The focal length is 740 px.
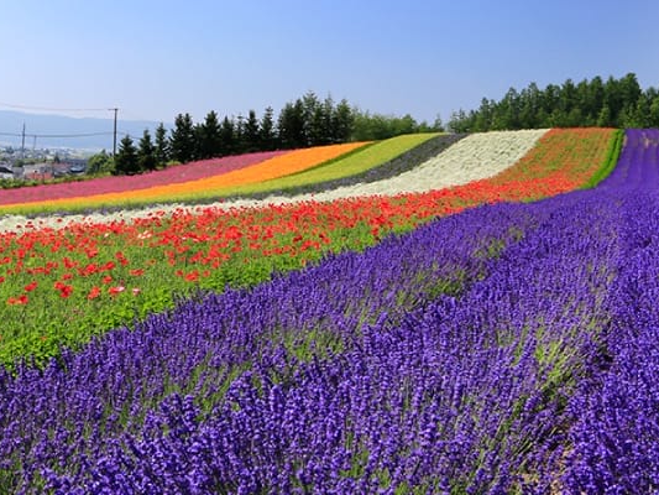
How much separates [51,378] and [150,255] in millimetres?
4565

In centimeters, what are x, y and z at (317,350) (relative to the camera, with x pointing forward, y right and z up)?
(374, -6, -52)

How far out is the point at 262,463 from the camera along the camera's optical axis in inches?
83.9

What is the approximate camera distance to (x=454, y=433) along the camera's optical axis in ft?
8.35

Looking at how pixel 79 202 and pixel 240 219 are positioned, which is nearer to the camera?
pixel 240 219

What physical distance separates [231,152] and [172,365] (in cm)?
4739

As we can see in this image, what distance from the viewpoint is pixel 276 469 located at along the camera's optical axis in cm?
212

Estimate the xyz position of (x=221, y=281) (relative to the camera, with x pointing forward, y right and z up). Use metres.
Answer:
(5.91, -0.87, -0.27)

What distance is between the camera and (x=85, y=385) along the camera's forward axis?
9.76 feet

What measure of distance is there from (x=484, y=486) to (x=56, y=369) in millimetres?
2154

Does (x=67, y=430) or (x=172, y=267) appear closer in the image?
(x=67, y=430)

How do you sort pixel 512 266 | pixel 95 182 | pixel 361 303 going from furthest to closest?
pixel 95 182 → pixel 512 266 → pixel 361 303

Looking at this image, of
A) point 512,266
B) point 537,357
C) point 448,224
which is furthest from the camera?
point 448,224

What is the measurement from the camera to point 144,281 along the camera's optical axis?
20.1 feet

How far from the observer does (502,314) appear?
4.10 m

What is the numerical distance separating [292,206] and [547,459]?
9.50 m

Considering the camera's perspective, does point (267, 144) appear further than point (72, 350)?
Yes

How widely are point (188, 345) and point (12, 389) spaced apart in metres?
0.90

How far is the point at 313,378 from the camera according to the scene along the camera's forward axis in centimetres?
316

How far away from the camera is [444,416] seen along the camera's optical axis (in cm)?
262

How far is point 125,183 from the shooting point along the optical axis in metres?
29.5

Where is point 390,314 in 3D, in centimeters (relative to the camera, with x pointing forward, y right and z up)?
(450, 36, -40)

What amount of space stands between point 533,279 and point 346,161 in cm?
2819
